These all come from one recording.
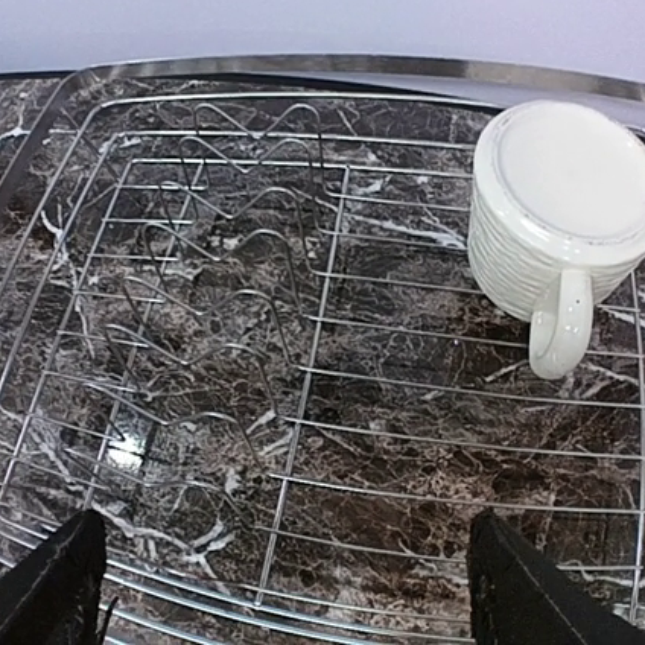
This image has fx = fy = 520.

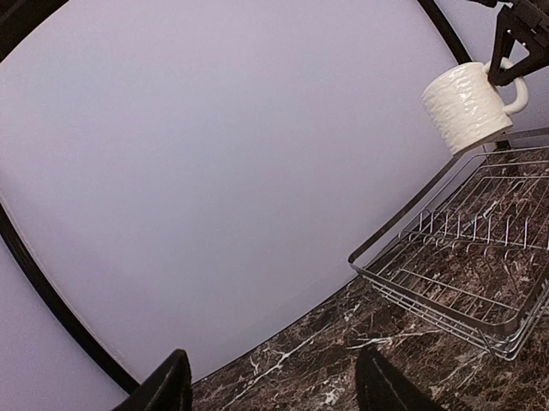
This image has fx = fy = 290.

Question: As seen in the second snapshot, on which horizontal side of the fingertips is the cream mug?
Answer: right

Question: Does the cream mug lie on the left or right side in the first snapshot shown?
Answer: right

